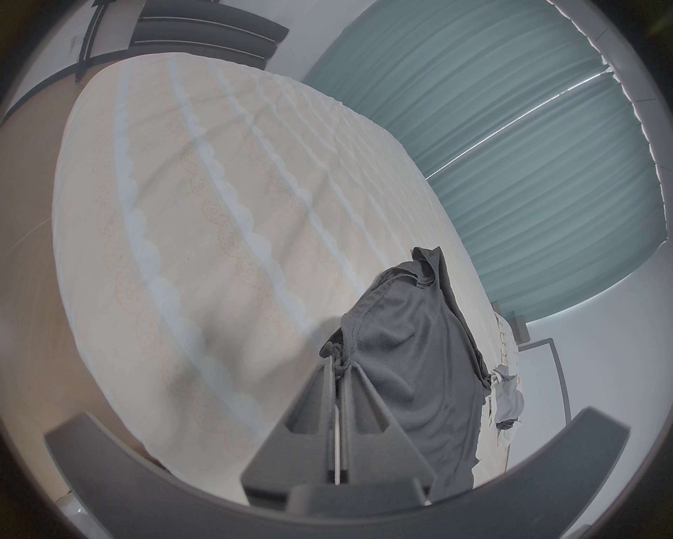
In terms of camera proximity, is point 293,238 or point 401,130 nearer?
point 293,238

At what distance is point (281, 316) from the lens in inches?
5.21

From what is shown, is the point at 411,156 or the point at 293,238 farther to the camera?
the point at 411,156

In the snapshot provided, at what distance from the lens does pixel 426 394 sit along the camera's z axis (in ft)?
0.65

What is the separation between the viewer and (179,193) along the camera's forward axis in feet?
0.35

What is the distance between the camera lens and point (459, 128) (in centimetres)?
99.3

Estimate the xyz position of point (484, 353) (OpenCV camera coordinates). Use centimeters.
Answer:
(55.6, 31.4, 52.0)

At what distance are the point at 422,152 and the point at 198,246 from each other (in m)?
1.67

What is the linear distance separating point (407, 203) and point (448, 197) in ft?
3.88

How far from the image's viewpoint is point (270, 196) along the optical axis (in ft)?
0.54

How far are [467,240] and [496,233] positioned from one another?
257mm

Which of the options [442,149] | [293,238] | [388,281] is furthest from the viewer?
[442,149]

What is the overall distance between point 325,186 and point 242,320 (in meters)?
0.19

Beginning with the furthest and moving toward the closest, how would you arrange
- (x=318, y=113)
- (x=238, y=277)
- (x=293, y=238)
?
(x=318, y=113) > (x=293, y=238) > (x=238, y=277)

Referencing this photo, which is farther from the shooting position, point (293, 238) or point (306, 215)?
point (306, 215)

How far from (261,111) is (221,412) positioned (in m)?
0.34

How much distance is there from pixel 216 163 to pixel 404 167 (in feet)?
2.54

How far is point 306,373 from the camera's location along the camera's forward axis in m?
0.12

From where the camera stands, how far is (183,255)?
9.8 centimetres

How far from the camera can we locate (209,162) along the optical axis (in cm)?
13.0

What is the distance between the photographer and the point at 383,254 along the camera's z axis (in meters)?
0.26

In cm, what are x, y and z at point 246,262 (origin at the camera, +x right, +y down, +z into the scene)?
(-6.6, -0.5, 12.7)

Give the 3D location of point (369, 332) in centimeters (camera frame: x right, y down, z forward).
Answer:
(3.3, 6.1, 16.8)
